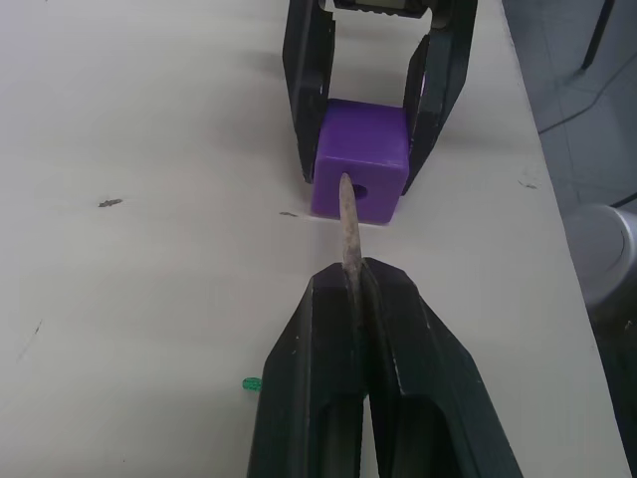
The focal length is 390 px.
**Is the distance from the camera to the surface at <386, 357> smaller than the distance from the camera to the surface at <28, 324>? True or false?**
true

**Report the depth value at the surface at <333, 116>. Give it in centimetres.**
12.9 cm

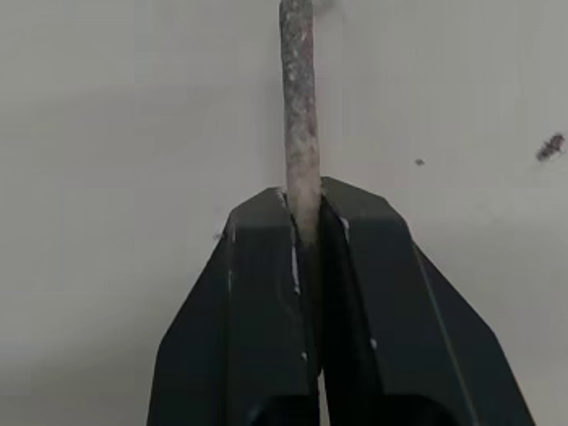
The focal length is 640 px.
**Is the distance from the camera to the surface at <281, 263> smaller than the distance from the camera to the surface at <309, 78>? True or false?**
true

**Report the depth value at the surface at <309, 46>. Give it in centimetres.**
9.8 cm

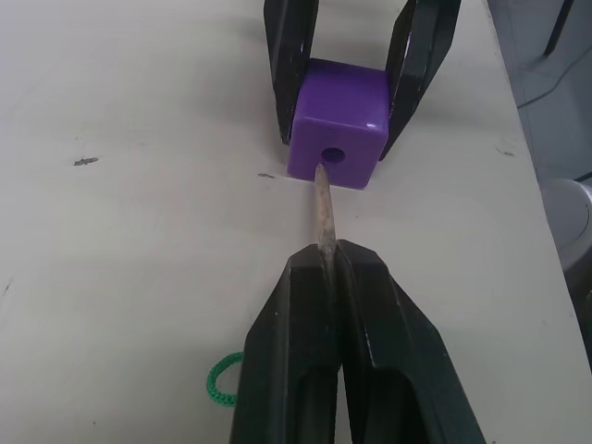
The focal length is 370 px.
**Is the distance from the camera to the surface at <504, 180> smaller than the distance from the camera to the surface at <291, 277>? True or false?**
false

**Report the depth value at the surface at <270, 40>. Give it in centimetres.**
11.7 cm

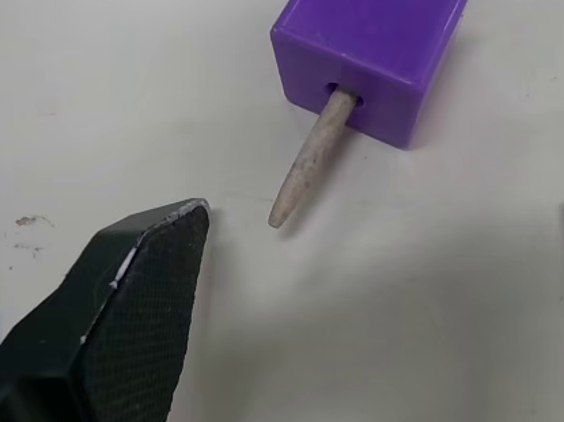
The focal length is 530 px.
**Is the distance from the camera to the surface at <76, 15> smaller than the distance from the camera to the surface at <234, 406>? True or false?**
false

**Report the depth value at the surface at <328, 400>. Give it in centimetres.**
9.7 cm

